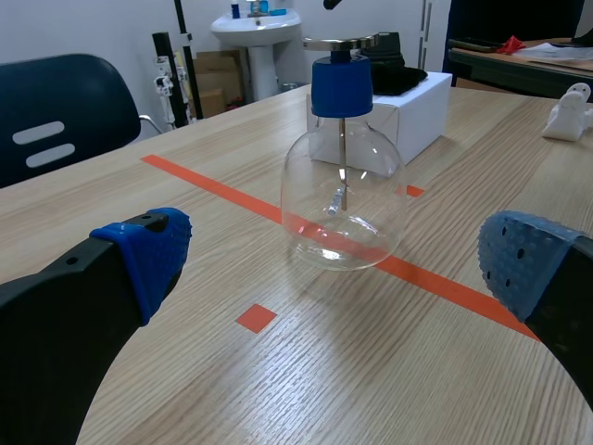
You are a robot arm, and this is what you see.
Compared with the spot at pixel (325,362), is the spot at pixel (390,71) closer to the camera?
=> No.
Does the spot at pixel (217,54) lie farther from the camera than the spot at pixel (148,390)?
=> Yes.
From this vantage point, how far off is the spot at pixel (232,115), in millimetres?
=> 639 mm.
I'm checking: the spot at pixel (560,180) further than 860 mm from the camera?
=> No.
